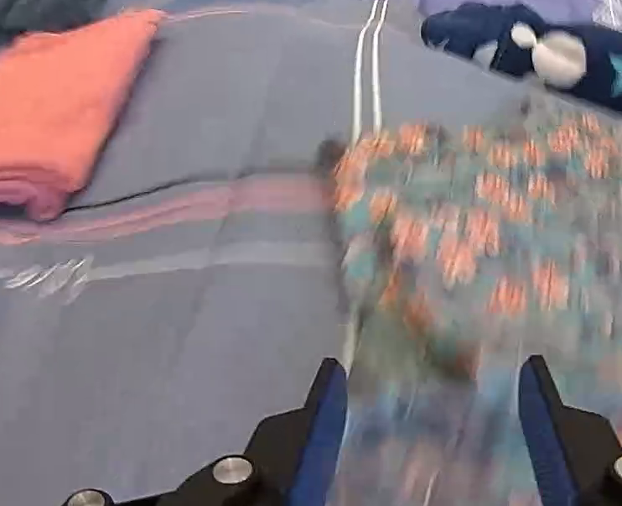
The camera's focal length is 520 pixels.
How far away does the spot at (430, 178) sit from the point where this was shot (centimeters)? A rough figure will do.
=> 27
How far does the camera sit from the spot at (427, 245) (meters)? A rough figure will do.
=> 0.23
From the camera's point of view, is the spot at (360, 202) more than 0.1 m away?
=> Yes.
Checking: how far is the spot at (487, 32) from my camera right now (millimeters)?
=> 494
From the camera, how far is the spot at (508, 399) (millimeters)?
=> 178
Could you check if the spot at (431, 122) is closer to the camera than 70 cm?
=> Yes.
